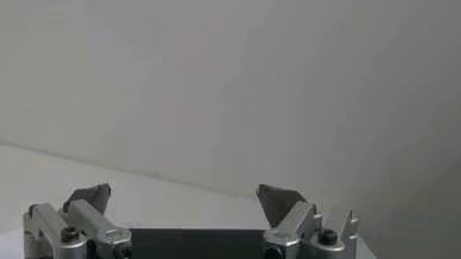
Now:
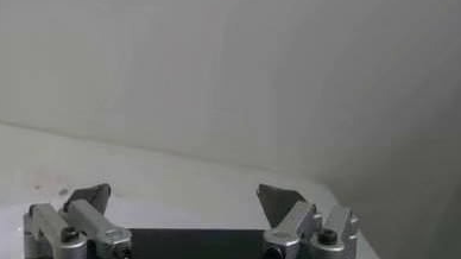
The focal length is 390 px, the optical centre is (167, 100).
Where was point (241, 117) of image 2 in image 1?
[259, 143]
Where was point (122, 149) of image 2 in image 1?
[135, 174]
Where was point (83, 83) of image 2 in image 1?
[97, 106]
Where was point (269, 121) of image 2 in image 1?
[287, 149]
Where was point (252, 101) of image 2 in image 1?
[270, 127]
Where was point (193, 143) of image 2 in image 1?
[208, 169]
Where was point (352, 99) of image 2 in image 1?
[375, 126]
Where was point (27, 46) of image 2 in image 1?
[42, 67]
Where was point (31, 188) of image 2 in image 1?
hidden
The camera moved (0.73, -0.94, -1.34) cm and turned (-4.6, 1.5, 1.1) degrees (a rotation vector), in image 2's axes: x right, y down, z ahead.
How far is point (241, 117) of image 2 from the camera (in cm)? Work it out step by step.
Match in image 1: (259, 143)
Lens distortion: small
With the camera's turn undone = (259, 143) rotated by (4.6, -1.5, -1.1) degrees = (248, 110)
Parallax in x = 248 − 241 = 7 px, too small to triangulate
Estimated depth ≈ 54.3 cm
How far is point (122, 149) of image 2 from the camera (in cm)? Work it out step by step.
Match in image 1: (135, 174)
Lens distortion: small
With the camera's turn undone = (135, 174) rotated by (4.6, -1.5, -1.1) degrees = (126, 143)
Parallax in y = 143 − 149 = -6 px, too small to triangulate
Estimated depth ≈ 55.4 cm
